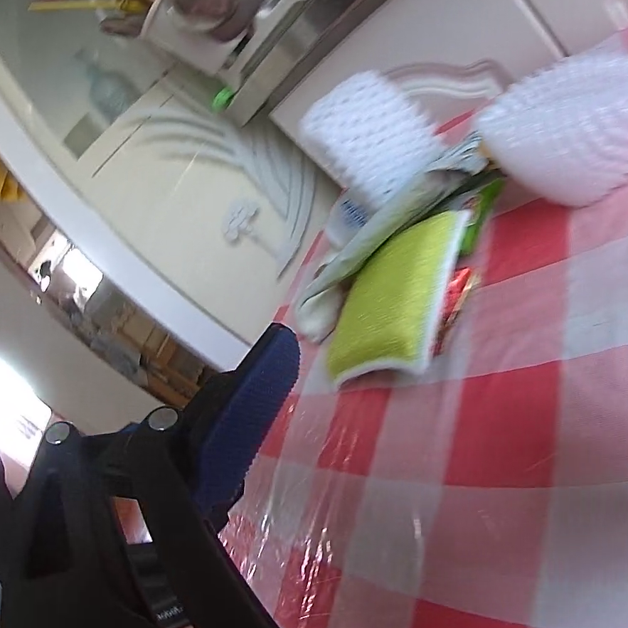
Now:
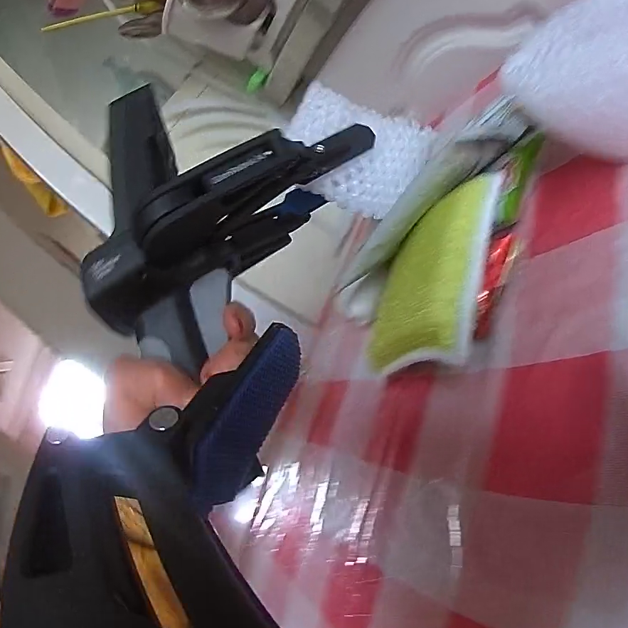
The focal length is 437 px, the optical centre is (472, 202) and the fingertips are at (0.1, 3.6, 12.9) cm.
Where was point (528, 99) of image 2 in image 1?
[498, 146]
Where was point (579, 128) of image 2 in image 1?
[540, 176]
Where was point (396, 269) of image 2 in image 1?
[358, 287]
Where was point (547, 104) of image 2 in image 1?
[516, 153]
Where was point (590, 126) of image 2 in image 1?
[551, 176]
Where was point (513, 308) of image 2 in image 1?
[468, 329]
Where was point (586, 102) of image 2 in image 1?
[549, 155]
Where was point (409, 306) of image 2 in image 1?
[377, 319]
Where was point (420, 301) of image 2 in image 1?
[388, 315]
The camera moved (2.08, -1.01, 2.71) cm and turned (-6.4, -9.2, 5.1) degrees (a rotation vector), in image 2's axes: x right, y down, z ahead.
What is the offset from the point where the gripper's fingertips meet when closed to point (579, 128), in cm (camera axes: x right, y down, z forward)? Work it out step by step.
In image 1: (540, 176)
Lens distortion: too large to triangulate
Depth by eye: about 17.0 cm
Right of the camera: about 4.3 cm
Down from the camera: about -3.0 cm
Offset = (right, down, depth) - fingertips = (4.3, -3.0, 17.0) - (0.1, 3.6, 12.9) = (4.2, -6.6, 4.1) cm
Between the fingers? no
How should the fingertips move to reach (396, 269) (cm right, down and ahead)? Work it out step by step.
In image 1: (358, 287)
Lens distortion: small
Without the rotation = (358, 287) rotated by (6.4, 9.2, -5.1) degrees = (437, 242)
Parallax in x = 437 - 396 = 41 px
Pixels from centre = 437 - 472 = -35 px
Depth = (focal length * move right - pixels from centre * move ahead) / parallax = (437 * 2.08 - (-35) * 2.71) / 41 = (908.96 - (-94.85)) / 41 = 1003.81 / 41 = 24.5 cm
Right of the camera = (x - centre x) * depth / focal length = (396 - 472) * 24.5 / 437 = -4.3 cm
Down from the camera = (y - centre y) * depth / focal length = (269 - 202) * 24.5 / 437 = 3.8 cm
Offset = (right, down, depth) - fingertips = (-4.3, 3.8, 24.5) - (0.1, 3.6, 12.9) = (-4.4, 0.2, 11.6) cm
Between the fingers? no
